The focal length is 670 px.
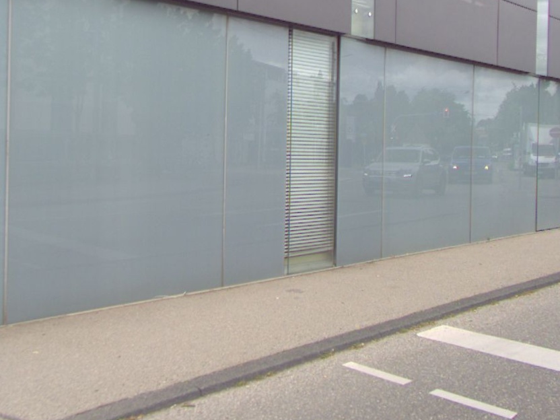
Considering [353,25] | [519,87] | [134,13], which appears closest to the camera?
[134,13]

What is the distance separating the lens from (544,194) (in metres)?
13.2

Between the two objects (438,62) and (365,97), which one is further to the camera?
(438,62)

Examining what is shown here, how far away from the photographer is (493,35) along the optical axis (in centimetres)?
1113

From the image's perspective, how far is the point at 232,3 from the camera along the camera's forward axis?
22.3 feet

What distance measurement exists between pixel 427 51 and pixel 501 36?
1947 mm

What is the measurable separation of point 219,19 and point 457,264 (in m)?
4.26

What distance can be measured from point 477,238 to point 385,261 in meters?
3.02

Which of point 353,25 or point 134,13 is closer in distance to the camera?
point 134,13

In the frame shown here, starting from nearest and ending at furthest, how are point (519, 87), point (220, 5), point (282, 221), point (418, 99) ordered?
point (220, 5) → point (282, 221) → point (418, 99) → point (519, 87)

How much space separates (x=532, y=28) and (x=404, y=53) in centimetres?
381

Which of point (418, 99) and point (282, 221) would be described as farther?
point (418, 99)

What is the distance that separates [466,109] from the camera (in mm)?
10930

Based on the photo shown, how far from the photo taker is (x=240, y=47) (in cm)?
709

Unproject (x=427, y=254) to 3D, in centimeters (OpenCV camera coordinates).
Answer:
(196, 56, 960)

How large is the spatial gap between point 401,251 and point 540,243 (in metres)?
2.45

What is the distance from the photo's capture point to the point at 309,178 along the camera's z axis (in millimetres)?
8324

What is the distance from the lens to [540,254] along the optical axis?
9783mm

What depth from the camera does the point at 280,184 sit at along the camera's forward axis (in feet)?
25.4

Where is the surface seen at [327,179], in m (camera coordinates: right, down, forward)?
(0.58, -0.37, 8.58)

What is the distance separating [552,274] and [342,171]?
8.50 feet

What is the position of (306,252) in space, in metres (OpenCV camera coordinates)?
(0.30, 0.48, 8.26)

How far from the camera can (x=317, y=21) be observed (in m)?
7.90
